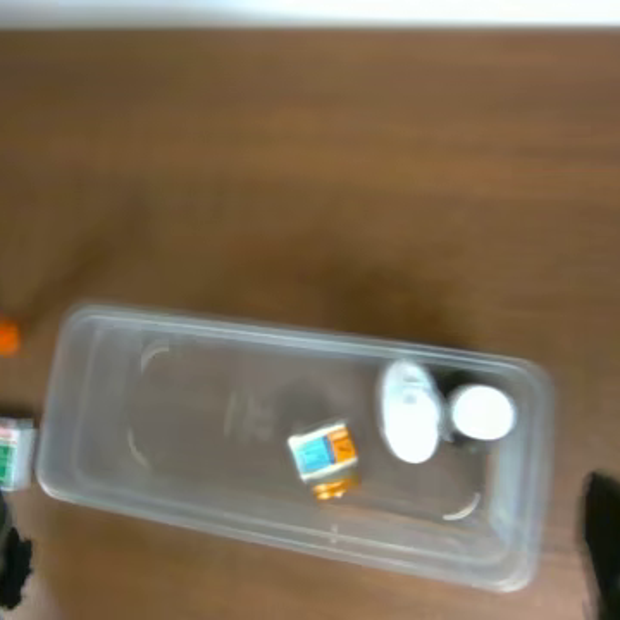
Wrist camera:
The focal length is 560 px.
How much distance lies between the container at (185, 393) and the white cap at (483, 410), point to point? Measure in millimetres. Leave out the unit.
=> 249
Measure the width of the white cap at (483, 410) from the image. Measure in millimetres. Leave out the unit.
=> 36
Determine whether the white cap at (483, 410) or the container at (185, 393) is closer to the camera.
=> white cap
